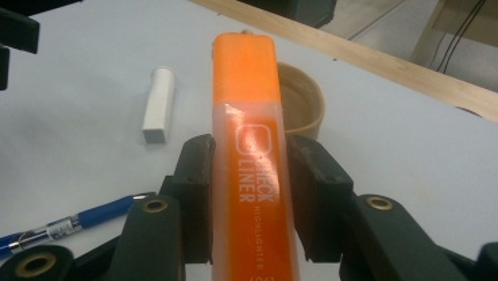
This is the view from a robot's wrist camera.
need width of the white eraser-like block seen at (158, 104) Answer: roughly 2.1 centimetres
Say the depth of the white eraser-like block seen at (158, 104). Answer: It's about 26.5 centimetres away.
